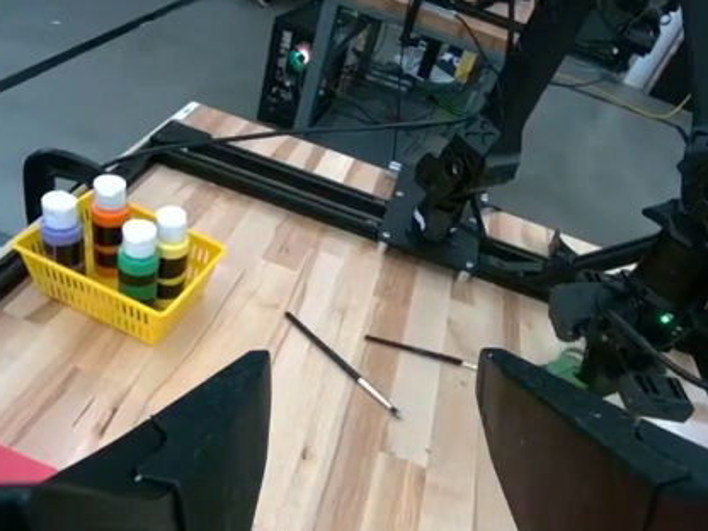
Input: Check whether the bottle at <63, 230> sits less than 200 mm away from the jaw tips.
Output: no
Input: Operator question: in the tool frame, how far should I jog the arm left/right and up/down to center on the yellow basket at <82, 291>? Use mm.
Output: left by 228 mm / down by 115 mm
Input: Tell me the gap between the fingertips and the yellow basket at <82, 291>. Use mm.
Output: 428 mm
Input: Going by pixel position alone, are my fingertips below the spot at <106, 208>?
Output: yes
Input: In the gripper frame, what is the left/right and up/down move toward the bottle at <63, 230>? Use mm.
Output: left by 238 mm / down by 62 mm
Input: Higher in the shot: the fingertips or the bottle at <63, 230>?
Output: the bottle at <63, 230>
